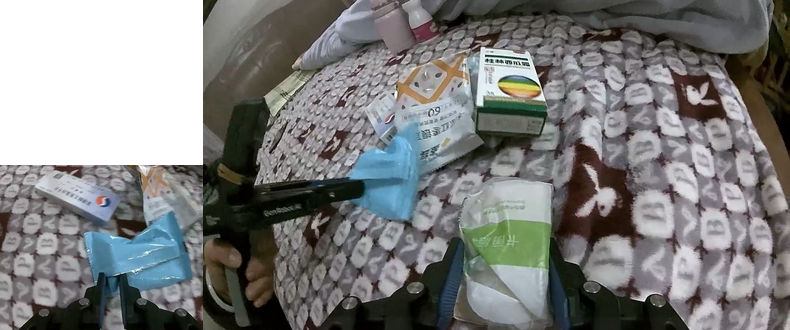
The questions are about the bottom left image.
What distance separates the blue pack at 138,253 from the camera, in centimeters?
13.1

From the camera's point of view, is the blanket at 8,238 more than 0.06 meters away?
Yes

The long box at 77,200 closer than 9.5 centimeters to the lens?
No

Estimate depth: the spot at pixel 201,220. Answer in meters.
0.191

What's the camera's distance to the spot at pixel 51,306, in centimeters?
11.2

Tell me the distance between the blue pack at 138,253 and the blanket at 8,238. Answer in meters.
0.154

